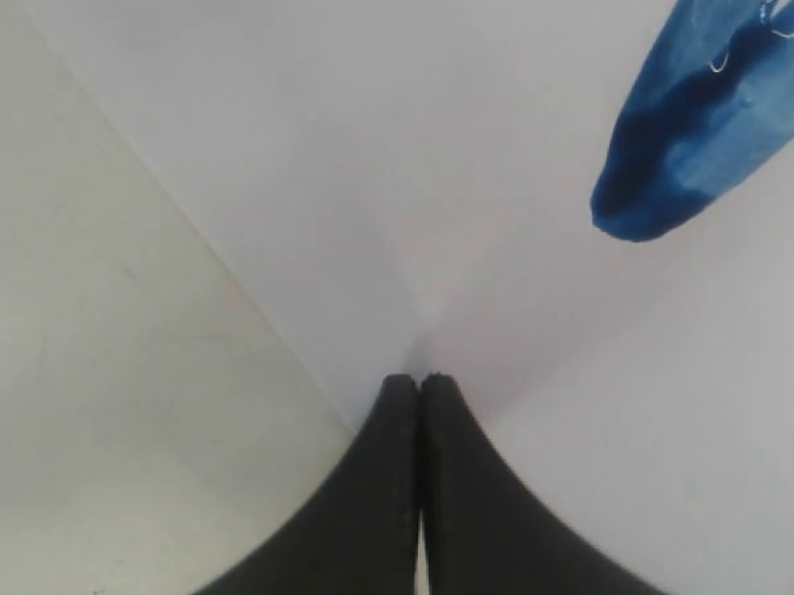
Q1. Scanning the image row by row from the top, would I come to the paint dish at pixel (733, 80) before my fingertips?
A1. yes

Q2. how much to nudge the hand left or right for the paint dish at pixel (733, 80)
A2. right by 7.3 cm

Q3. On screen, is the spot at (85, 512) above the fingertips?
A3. no

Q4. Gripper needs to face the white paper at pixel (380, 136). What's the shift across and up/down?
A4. left by 0.7 cm / up by 5.0 cm

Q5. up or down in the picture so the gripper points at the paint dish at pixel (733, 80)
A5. up

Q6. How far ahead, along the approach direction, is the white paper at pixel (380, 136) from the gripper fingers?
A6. 2.0 cm

